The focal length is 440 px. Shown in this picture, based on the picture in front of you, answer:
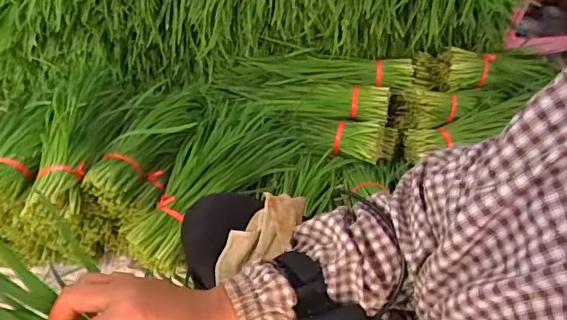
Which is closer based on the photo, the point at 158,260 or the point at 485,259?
the point at 485,259

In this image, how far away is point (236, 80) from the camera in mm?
1244

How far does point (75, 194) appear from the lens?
0.798m

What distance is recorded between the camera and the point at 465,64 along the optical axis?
3.655 ft

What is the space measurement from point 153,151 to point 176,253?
9.37 inches

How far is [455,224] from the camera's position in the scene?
303 millimetres

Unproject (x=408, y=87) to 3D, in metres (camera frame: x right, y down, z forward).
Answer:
(0.333, -0.191, 1.186)

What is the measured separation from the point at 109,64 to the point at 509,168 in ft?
3.794

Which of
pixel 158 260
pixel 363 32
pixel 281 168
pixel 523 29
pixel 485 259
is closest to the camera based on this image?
pixel 485 259

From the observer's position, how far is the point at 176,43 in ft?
3.848

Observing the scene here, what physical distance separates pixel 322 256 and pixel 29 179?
70.3cm

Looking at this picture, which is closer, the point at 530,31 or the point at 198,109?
the point at 198,109

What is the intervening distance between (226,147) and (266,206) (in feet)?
1.329

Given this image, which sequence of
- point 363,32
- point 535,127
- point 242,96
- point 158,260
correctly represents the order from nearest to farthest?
point 535,127
point 158,260
point 363,32
point 242,96

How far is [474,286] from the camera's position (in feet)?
0.942

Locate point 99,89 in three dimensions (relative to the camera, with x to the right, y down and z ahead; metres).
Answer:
(-0.406, -0.156, 0.979)

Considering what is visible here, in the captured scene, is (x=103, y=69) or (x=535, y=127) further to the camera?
(x=103, y=69)

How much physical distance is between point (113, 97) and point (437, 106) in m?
0.747

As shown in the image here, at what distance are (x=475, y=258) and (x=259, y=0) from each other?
3.036 feet

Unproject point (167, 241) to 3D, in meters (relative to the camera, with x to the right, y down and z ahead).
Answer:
(-0.209, 0.147, 0.803)

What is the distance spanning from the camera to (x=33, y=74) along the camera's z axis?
1.251m

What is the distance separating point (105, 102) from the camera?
978mm

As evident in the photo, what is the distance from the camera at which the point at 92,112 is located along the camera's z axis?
3.062ft
